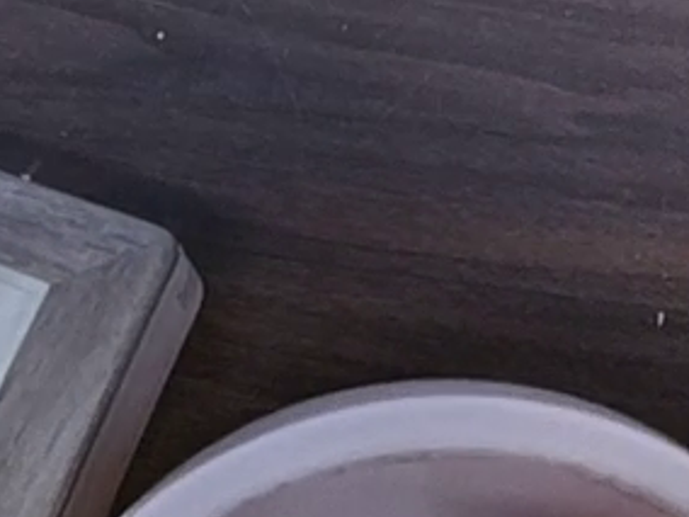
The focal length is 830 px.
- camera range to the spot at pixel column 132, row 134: 8 in
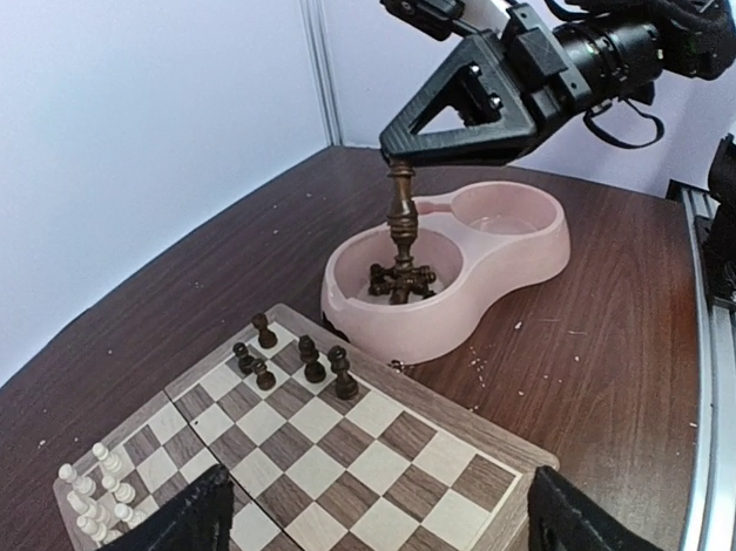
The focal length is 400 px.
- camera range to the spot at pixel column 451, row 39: 24 in
